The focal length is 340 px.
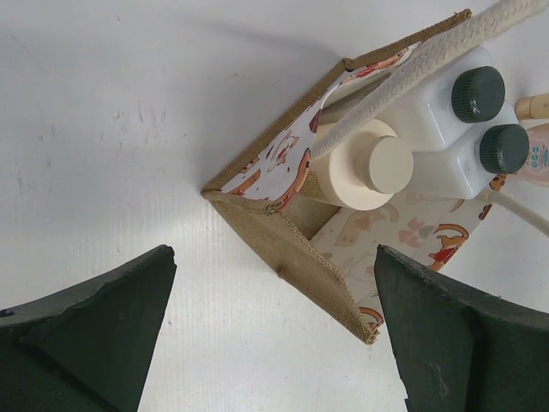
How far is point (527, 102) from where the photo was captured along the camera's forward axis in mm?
481

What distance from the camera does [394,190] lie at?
0.231 m

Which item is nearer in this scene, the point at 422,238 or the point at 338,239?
the point at 422,238

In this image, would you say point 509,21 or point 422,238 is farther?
point 422,238

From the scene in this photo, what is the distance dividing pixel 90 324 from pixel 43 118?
25.9 cm

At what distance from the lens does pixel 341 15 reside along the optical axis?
0.365 meters

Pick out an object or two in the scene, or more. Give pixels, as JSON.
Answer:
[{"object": "bag", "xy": [296, 250]}]

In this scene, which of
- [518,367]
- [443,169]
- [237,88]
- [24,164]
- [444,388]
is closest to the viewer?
[518,367]

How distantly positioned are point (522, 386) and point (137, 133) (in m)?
0.311

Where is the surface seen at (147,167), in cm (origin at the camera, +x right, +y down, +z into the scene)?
(-11.7, -3.8, 30.9)

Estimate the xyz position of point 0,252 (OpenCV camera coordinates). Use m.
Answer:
(-0.226, 0.036, 0.274)

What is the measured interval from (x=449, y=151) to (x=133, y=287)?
224 mm

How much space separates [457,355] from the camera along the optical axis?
0.080m

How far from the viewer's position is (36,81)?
26.7cm

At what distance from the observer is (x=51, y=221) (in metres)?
0.285

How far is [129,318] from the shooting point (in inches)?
4.08

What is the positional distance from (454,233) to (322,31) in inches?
9.69

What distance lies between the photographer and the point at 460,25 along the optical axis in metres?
0.119
